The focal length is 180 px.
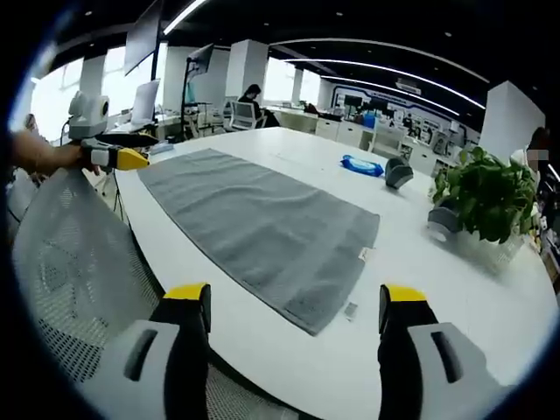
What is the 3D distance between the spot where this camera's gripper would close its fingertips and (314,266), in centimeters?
15.6

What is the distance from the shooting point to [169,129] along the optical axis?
87.10 inches

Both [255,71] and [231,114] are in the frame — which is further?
[255,71]

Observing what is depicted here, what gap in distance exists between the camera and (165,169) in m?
0.510

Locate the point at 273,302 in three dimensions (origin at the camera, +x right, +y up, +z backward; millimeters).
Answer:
(-22, -128, -215)

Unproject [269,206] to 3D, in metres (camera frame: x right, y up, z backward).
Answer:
(-0.044, -0.006, -0.400)

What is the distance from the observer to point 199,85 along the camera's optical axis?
3586 mm

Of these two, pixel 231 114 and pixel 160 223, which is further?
pixel 231 114

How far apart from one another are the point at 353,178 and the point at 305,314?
1.685ft

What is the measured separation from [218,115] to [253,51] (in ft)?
6.415

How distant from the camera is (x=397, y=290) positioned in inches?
3.41

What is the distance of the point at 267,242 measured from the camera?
30.7cm

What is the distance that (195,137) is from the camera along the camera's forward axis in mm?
2215

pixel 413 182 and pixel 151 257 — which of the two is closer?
pixel 151 257

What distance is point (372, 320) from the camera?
19.7 centimetres

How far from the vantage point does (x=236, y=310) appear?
19.7 centimetres

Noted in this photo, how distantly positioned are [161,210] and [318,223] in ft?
1.133

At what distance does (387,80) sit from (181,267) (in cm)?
747.3

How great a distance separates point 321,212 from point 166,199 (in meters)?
0.369

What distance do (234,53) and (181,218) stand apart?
513.2 centimetres

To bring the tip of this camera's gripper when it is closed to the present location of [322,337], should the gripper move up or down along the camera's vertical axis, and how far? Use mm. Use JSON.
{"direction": "down", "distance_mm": 105}

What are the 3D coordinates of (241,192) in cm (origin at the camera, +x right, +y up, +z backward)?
(-11.9, 2.9, -43.7)

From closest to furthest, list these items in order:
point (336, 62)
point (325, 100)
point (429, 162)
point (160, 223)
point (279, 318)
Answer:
point (279, 318) < point (160, 223) < point (429, 162) < point (336, 62) < point (325, 100)

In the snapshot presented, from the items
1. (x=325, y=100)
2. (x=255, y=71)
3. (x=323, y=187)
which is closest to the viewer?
(x=323, y=187)

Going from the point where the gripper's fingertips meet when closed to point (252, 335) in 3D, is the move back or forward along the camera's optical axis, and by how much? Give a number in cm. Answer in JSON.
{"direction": "forward", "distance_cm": 4.4}

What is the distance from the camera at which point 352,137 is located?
262.5cm

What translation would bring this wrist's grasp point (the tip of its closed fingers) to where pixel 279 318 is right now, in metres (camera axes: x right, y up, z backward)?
(-0.024, -0.086, -0.070)
